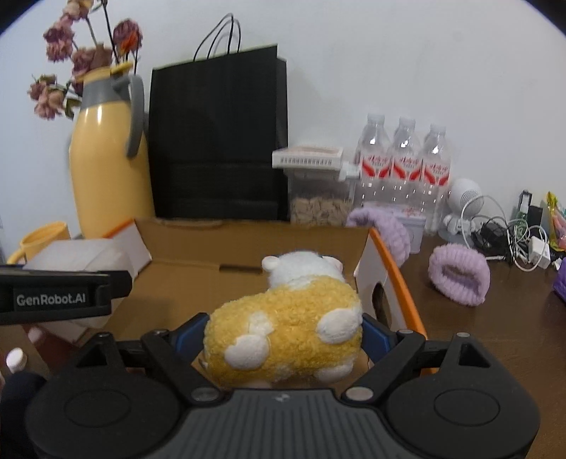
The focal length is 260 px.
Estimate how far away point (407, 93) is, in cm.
39.6
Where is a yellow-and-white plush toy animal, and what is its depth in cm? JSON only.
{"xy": [301, 327], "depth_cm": 11.5}
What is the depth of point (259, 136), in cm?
37.8
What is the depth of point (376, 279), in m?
0.244
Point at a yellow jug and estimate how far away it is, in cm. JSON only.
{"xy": [109, 161], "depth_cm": 29.3}
